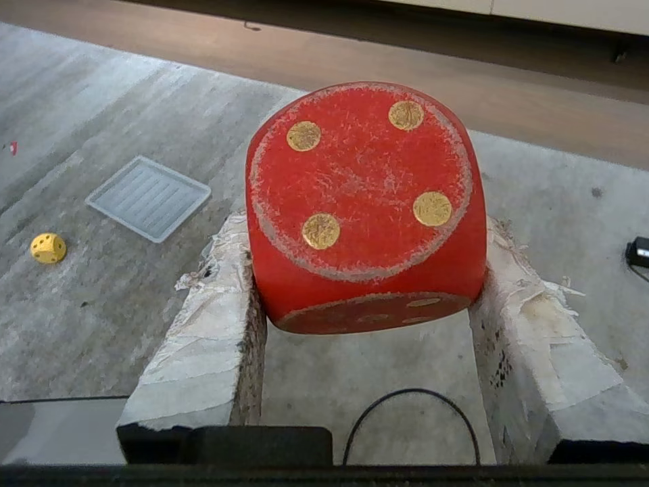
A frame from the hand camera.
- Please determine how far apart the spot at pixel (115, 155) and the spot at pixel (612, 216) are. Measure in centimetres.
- 119.0 cm
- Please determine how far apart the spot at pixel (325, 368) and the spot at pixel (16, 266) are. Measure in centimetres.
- 73.3 cm
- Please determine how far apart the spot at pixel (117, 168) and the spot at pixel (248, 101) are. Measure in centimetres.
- 40.0 cm
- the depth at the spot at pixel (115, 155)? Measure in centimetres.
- 115.6 cm
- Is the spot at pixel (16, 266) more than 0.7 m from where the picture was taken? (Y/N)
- Y
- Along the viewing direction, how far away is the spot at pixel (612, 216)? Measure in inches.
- 34.2 in
